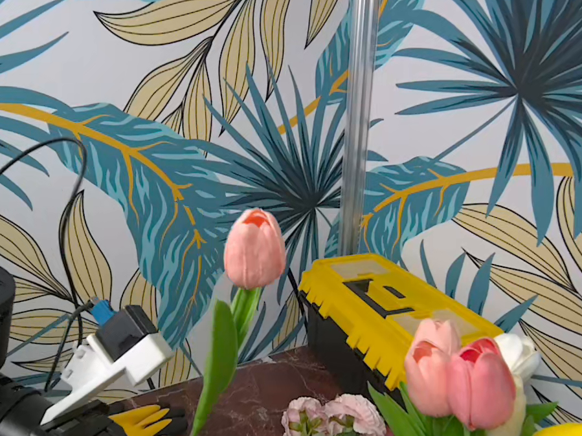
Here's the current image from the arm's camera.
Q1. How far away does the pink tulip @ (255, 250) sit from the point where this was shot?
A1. 0.217 meters

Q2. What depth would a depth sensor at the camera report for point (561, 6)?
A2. 0.621 meters

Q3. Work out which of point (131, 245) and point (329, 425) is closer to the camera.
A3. point (329, 425)

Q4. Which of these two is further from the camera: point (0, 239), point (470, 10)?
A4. point (470, 10)

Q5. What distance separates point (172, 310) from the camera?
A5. 0.795 meters

